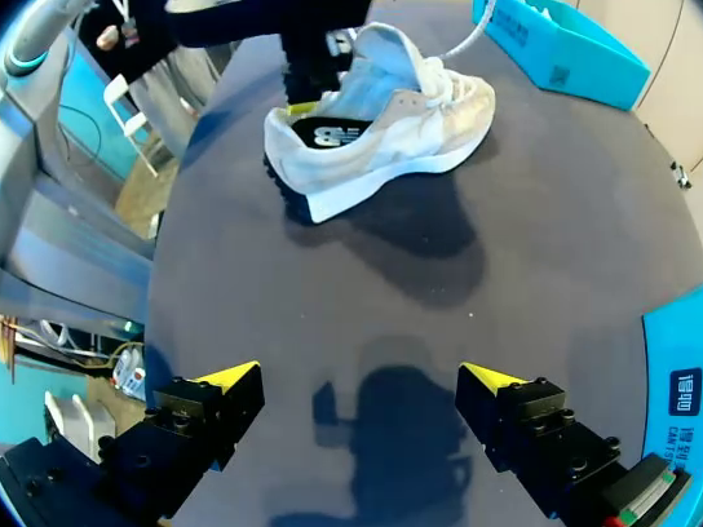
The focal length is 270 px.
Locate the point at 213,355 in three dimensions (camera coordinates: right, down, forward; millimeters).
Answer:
(-151, 100, 259)

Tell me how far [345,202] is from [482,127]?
17.8cm

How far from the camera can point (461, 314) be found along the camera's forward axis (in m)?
0.234

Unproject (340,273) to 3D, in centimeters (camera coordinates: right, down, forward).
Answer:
(-1.1, 1.0, 26.7)

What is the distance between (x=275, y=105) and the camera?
1.269ft

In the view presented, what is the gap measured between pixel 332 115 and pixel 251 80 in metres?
0.357

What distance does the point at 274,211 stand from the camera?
0.307 meters

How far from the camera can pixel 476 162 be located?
0.940 feet

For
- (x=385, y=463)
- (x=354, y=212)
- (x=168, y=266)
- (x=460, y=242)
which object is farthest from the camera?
(x=168, y=266)

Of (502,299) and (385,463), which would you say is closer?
(385,463)

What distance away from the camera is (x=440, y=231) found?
26.4cm

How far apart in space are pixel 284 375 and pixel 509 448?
0.219m

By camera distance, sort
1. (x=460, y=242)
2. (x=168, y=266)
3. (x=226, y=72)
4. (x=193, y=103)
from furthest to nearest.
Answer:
(x=193, y=103), (x=226, y=72), (x=168, y=266), (x=460, y=242)

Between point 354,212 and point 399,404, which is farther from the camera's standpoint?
point 354,212

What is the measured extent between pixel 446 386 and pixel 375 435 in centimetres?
7.8

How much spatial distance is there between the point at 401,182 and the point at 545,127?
26.2 cm

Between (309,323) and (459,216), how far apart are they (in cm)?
18.8

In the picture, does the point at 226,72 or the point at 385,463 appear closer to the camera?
the point at 385,463

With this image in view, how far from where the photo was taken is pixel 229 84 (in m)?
0.458

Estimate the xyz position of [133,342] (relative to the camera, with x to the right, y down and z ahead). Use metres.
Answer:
(-0.808, 0.286, 0.734)

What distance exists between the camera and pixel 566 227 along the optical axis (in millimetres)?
240

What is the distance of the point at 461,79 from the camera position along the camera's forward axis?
0.241 meters

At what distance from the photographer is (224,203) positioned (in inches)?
12.88
